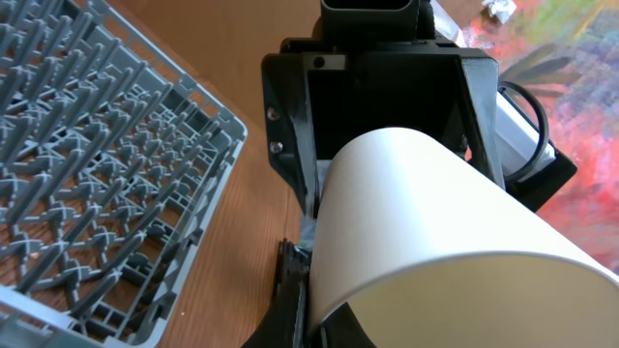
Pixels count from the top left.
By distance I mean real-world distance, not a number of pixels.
- point (313, 313) → point (405, 140) length: 8.1 centimeters
- point (352, 325) → point (303, 234) length: 70.4 centimeters
- point (583, 120) → point (297, 119) length: 117.0 centimeters
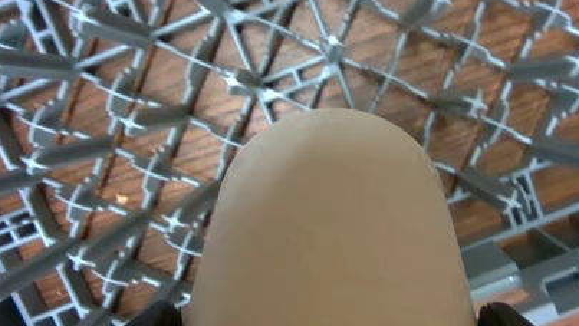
- point (558, 122) → point (576, 310) length: 13.2 centimeters
- point (490, 145) → point (25, 148) length: 30.8 centimeters
- point (517, 72) → point (66, 227) length: 30.9 centimeters
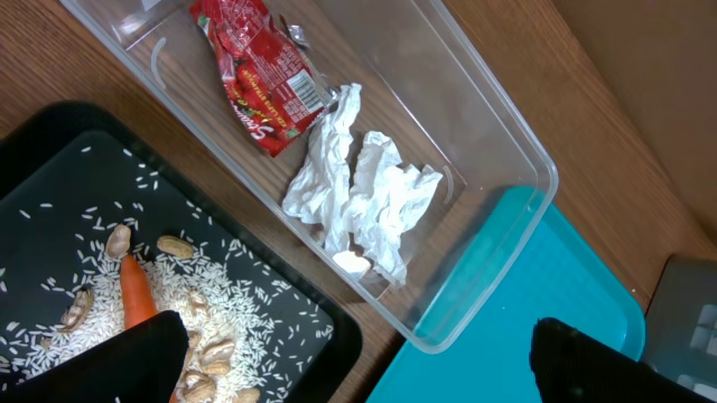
- point (483, 241) → point (435, 25) length: 21.7 centimeters
- point (580, 140) → point (269, 52) length: 39.1 centimeters
- point (276, 52) → point (685, 252) length: 63.4 centimeters
